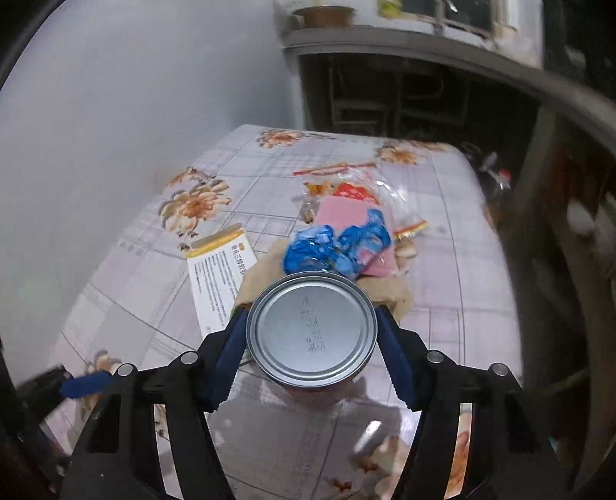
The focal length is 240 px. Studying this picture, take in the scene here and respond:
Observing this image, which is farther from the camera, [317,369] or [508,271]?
[508,271]

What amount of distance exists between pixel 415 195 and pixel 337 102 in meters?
1.239

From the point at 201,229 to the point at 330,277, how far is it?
0.882 ft

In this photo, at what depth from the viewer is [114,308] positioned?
0.776 feet

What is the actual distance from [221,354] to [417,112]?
1349mm

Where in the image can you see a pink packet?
(343, 212)

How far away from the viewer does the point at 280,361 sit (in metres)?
0.103

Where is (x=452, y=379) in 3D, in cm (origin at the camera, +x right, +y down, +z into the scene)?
(4.6, 4.1, 6.1)

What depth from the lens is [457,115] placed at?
90.1 centimetres

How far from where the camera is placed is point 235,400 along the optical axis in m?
0.170

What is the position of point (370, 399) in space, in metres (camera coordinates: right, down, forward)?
(0.046, 0.116, 0.162)

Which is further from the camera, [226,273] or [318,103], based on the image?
[318,103]

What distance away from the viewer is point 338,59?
1.026 meters

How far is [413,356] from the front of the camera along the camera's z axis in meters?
0.077

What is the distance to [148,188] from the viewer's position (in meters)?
0.398

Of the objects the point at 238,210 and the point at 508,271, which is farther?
the point at 238,210

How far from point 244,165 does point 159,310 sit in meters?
0.327

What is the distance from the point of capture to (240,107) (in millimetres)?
632

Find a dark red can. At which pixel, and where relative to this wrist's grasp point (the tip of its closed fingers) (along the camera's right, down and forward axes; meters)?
[312, 330], offset (-0.001, 0.000, -0.018)

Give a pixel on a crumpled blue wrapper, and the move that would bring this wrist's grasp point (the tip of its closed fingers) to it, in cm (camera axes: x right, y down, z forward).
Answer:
[335,246], offset (1.6, -4.3, 5.4)
